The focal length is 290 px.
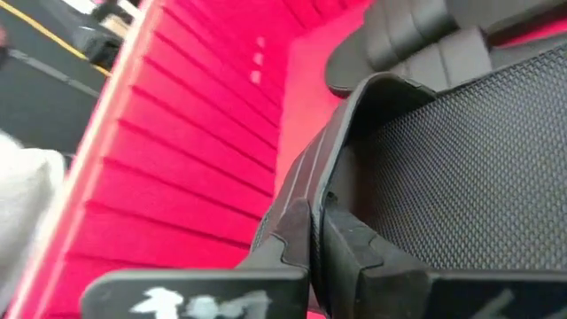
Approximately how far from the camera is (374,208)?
0.470ft

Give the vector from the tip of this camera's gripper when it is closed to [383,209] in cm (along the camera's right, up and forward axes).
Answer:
(3.8, -0.5, 3.2)

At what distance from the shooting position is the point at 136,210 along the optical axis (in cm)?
20.8

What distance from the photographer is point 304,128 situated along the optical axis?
364 mm

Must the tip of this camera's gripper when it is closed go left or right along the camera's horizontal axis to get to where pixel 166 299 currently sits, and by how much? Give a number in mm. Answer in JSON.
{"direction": "left", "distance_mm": 25}

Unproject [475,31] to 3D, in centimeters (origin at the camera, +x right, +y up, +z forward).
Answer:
(14.9, 10.2, 22.2)

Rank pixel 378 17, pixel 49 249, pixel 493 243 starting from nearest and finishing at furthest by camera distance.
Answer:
pixel 493 243 < pixel 49 249 < pixel 378 17

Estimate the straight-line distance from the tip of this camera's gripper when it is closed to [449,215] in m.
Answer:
0.064

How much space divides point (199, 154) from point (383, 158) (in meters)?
0.172

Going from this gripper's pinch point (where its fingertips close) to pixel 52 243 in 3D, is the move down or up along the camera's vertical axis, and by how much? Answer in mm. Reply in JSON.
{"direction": "down", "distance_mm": 29}

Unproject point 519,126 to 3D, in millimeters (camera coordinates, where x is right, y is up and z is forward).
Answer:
(106, 16, 128)

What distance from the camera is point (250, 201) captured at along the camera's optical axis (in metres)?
0.307

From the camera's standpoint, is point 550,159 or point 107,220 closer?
point 550,159

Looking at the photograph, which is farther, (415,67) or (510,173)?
(415,67)

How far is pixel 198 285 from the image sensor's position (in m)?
0.034

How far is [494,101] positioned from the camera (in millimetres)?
137

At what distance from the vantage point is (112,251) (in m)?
0.190

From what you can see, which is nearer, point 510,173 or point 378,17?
point 510,173

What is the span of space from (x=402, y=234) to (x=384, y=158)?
4.2 centimetres

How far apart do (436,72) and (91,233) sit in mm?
271

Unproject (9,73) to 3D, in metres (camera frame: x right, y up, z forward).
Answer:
(-1.942, 0.628, 2.008)

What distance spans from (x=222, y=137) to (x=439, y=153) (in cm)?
20.9

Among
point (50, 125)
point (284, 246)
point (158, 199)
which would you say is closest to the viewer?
point (284, 246)

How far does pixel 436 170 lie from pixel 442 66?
0.411 ft

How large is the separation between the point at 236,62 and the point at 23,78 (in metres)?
2.568

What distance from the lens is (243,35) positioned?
0.364 meters

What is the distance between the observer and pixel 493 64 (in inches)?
7.93
